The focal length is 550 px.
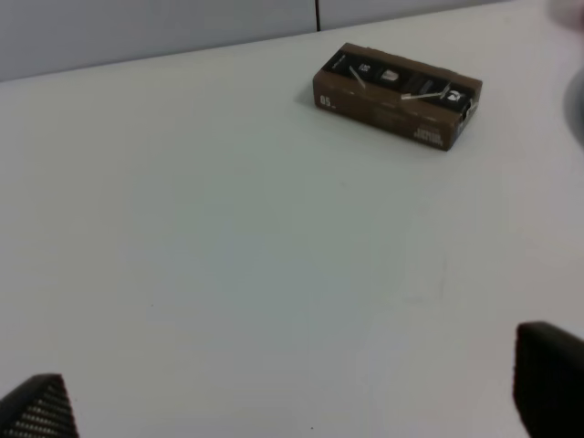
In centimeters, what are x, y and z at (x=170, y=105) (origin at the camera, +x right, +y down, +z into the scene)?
(-14.2, -13.1, 62.1)

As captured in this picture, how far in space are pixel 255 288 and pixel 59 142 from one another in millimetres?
292

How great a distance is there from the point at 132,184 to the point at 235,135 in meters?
0.117

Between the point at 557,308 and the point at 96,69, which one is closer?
the point at 557,308

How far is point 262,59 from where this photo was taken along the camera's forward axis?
0.665m

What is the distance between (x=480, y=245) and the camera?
0.465 metres

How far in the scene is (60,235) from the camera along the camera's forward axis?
50.9 cm

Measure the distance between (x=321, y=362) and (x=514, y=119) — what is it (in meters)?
0.324

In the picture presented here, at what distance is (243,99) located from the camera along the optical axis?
24.38 inches

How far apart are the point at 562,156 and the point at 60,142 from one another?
19.87 inches

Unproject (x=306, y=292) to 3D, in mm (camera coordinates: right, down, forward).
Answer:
(7, 57, 450)

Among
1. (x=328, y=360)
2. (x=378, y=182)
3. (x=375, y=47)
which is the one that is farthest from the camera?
(x=375, y=47)

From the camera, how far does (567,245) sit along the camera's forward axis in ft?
1.499

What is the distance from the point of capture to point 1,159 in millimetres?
582

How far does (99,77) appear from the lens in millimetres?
666

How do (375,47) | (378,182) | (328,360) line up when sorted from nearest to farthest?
(328,360) → (378,182) → (375,47)

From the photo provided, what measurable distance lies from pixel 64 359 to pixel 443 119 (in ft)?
1.259

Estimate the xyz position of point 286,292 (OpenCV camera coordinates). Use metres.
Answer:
(-0.008, 0.057, 0.451)

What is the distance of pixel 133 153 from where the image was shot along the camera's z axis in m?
0.574

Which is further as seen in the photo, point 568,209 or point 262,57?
point 262,57

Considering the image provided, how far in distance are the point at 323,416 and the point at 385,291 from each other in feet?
0.368

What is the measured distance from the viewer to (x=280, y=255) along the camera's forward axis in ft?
1.559

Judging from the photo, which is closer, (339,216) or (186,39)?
(339,216)
